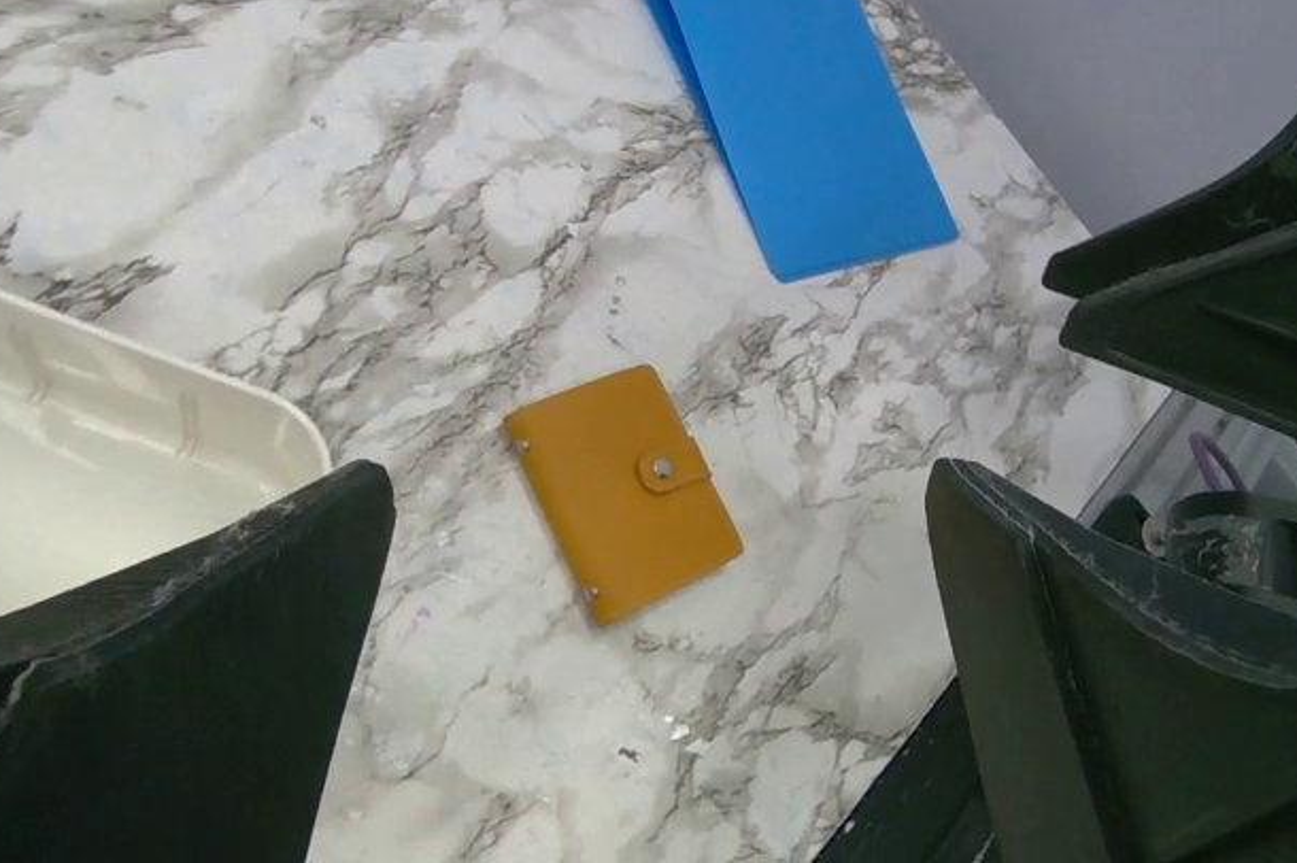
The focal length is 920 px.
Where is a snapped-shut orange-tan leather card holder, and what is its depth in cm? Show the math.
Pixel: (609, 453)
Edge pixels: (577, 388), (674, 592)
Size in the image = sqrt((674 - 577)^2 + (592 - 388)^2) = 226 px
Physical size ≈ 10.3 cm
Depth = focal length * physical size / size in the image = 920 * 10.3 / 226 = 41.9 cm
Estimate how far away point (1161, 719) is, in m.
0.08
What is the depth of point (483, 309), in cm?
44.5
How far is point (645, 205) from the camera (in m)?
0.51
